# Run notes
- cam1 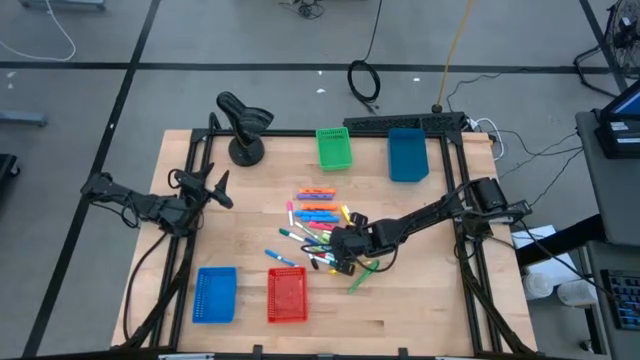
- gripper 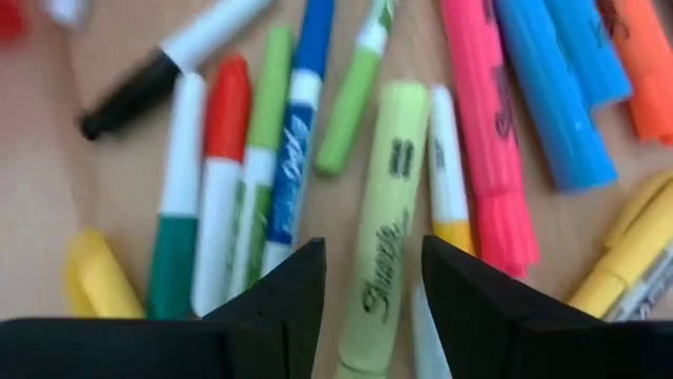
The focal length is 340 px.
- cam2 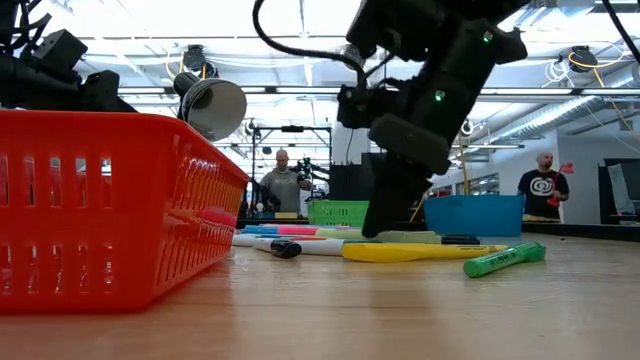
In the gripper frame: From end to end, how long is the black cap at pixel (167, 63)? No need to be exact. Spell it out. Forty-one millimetres.
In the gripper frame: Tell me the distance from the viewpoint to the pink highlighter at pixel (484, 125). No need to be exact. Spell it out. One hundred twenty millimetres.
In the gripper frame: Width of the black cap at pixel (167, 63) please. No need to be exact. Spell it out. Thirteen millimetres.
